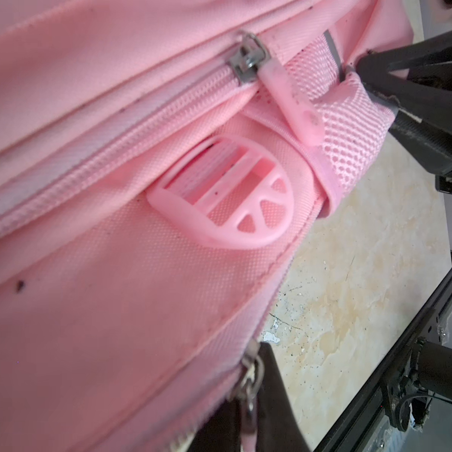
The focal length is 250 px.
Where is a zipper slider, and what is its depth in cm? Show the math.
Position in the image: (252, 63)
Opposite edges: (239, 48), (321, 143)
Span in the image = sqrt((321 - 239)^2 + (143 - 48)^2) = 125 px
True span: about 4.3 cm
Distance from the camera = focal length * true span / span in the image = 250 * 4.3 / 125 = 8.6 cm
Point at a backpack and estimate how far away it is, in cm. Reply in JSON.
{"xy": [122, 149], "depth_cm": 7.0}
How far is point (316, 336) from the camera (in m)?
0.27
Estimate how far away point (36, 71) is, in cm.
6.3
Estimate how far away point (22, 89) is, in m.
0.06
